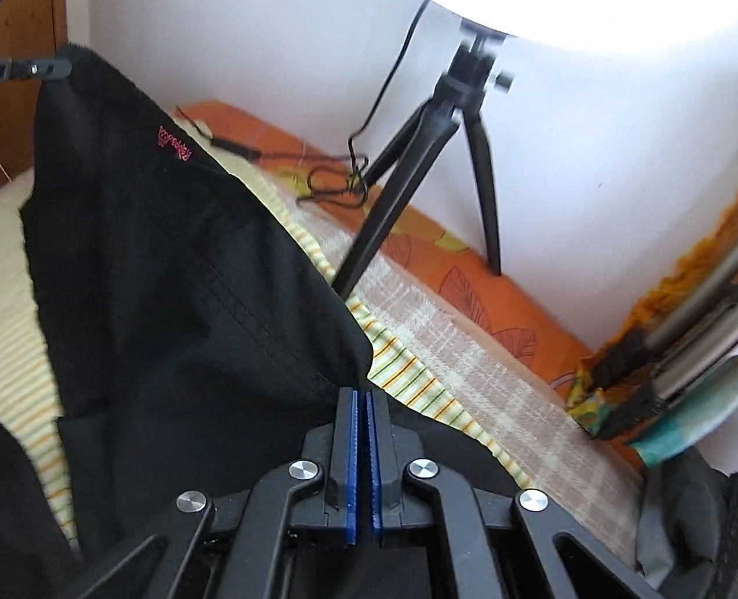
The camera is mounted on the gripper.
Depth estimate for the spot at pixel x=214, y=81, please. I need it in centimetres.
approximately 46.0 cm

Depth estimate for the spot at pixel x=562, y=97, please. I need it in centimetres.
approximately 20.0 cm

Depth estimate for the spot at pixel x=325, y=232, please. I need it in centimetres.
approximately 29.1 cm

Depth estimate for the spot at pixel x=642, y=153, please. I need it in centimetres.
approximately 17.9 cm

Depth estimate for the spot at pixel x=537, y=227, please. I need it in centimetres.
approximately 27.3 cm

